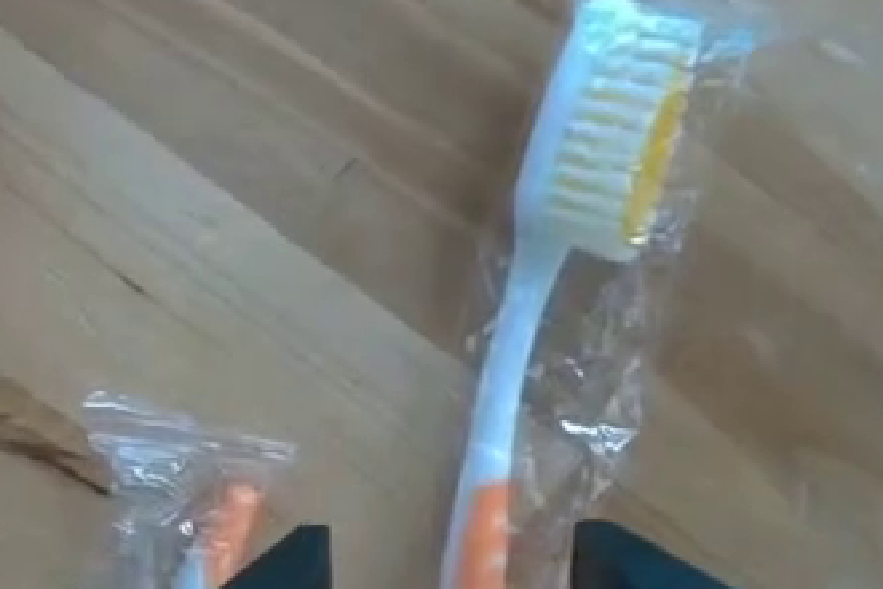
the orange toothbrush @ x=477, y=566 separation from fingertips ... 2.5 centimetres
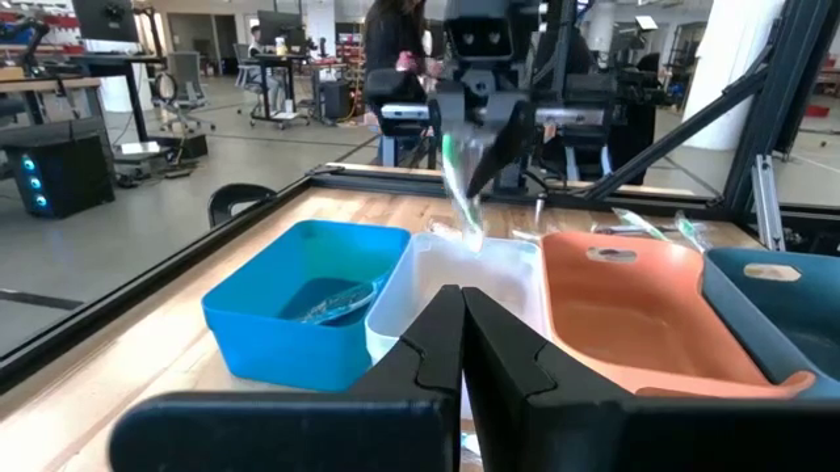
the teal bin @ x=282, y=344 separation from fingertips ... 23.2 centimetres
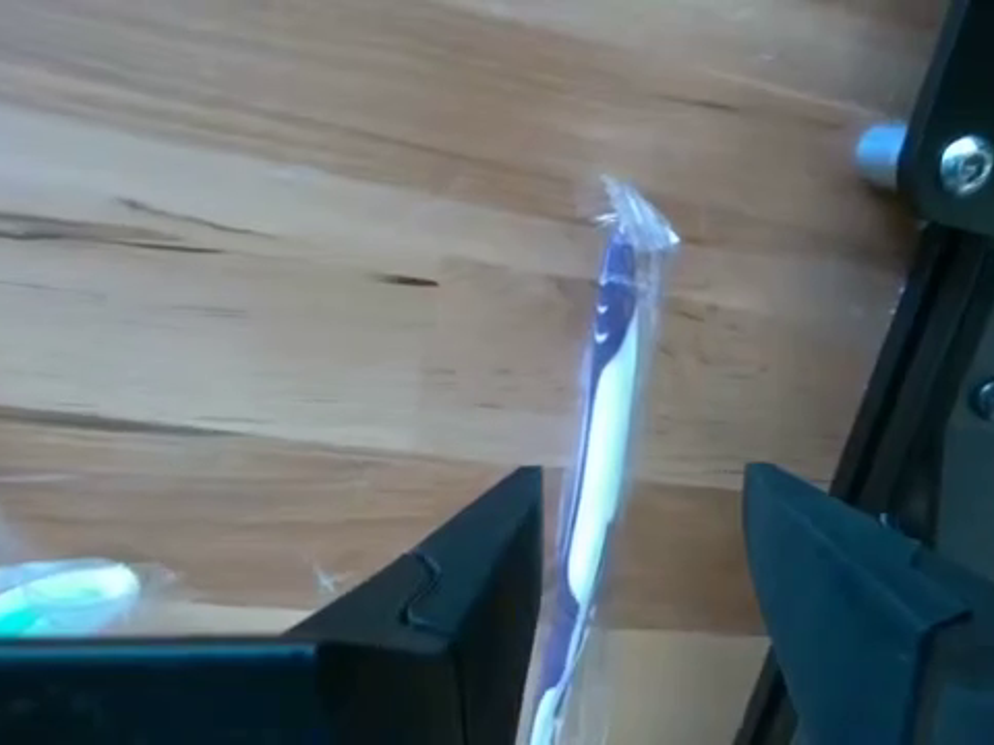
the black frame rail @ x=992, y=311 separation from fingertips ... 6.7 centimetres
